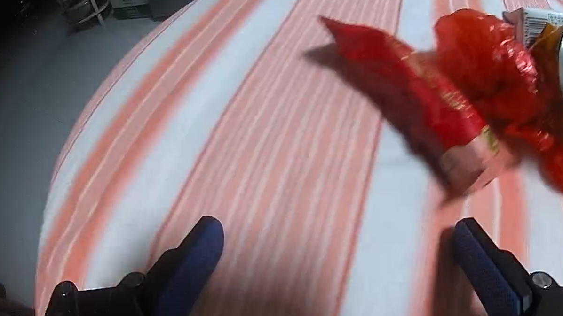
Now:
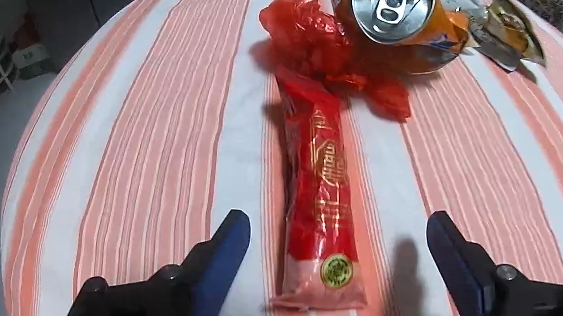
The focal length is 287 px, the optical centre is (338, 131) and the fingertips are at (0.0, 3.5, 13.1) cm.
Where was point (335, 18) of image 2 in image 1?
[532, 57]
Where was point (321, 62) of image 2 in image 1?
[505, 105]
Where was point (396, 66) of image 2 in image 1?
out of view
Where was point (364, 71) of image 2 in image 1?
[551, 129]
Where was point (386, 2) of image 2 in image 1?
out of view
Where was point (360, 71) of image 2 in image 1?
[545, 129]
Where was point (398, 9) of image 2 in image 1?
out of view
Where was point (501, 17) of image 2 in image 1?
out of view
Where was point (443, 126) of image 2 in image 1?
out of view
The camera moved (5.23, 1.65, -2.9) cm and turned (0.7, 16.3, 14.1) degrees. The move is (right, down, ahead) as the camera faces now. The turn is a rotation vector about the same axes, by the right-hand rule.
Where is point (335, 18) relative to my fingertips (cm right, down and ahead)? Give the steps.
In image 1: (532, 57)
Lens distortion: too large to triangulate
Estimated depth ≈ 16.5 cm
Right of the camera ≈ -0.2 cm
Down from the camera ≈ -7.0 cm
Offset = (right, down, depth) - fingertips = (-0.2, -7.0, 16.5) - (0.0, 3.5, 13.1) = (-0.2, -10.5, 3.4) cm
If I closed now, would that point be between the fingertips? no
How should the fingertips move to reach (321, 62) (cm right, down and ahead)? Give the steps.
In image 1: (505, 105)
Lens distortion: too large to triangulate
Estimated depth ≈ 17.0 cm
Right of the camera = (x - centre x) · depth / focal length = (321 - 338) · 17.0 / 287 = -1.0 cm
Down from the camera = (y - centre y) · depth / focal length = (62 - 131) · 17.0 / 287 = -4.1 cm
Offset = (right, down, depth) - fingertips = (-1.0, -4.1, 17.0) - (0.0, 3.5, 13.1) = (-1.0, -7.6, 3.9) cm
If I closed now, would that point be between the fingertips? no
